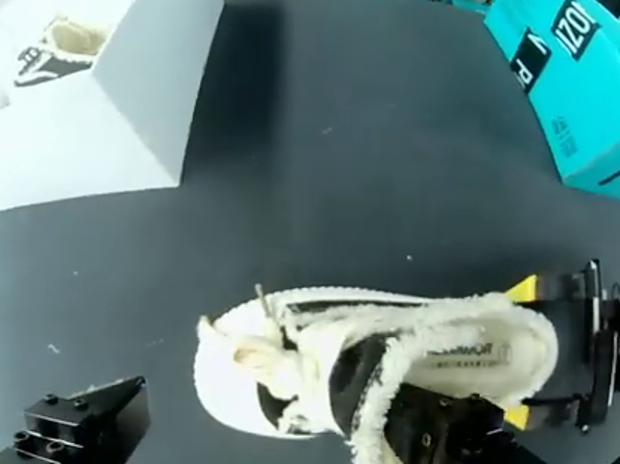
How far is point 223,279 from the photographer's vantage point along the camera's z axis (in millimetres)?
228

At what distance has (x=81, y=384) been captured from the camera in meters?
0.195

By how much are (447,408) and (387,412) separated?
2.4 cm

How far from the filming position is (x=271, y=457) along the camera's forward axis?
0.622 ft

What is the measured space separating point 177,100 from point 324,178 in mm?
139

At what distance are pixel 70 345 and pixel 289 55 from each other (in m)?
0.356

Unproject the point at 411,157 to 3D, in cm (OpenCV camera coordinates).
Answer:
(9.1, -6.7, 26.7)

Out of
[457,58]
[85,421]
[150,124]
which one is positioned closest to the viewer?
[85,421]

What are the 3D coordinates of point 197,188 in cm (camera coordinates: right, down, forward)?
(-9.2, -3.8, 25.0)

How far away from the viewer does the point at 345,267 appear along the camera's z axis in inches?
9.25

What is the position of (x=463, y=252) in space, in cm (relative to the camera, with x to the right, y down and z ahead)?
(13.0, 1.4, 24.3)

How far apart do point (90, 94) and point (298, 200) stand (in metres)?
0.169

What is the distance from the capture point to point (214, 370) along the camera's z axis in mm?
163

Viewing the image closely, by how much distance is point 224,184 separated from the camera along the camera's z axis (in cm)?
25.2

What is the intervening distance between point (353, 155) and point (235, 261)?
13.2 centimetres

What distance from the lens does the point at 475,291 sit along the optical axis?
0.234 metres

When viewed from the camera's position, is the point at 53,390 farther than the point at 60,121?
Yes

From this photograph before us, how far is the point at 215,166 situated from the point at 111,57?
13.8 cm

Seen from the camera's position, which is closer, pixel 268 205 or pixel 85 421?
pixel 85 421

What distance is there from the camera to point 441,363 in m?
0.194

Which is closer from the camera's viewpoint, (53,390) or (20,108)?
(20,108)

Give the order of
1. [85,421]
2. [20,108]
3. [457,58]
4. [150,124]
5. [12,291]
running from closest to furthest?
[85,421] → [20,108] → [150,124] → [12,291] → [457,58]

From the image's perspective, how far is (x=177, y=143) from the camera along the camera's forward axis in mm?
238
